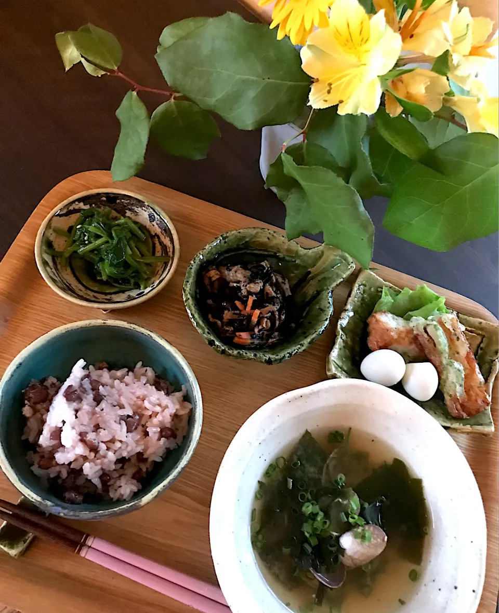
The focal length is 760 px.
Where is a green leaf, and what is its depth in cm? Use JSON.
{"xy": [238, 71], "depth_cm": 40.6}
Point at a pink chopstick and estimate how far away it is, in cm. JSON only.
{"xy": [156, 569], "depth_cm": 45.1}
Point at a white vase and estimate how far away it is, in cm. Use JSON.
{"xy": [275, 144], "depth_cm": 55.1}
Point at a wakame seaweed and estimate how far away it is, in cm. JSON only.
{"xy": [398, 505], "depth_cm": 45.5}
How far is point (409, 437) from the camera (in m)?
0.440
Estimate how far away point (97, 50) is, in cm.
43.4
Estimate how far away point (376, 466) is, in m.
0.462
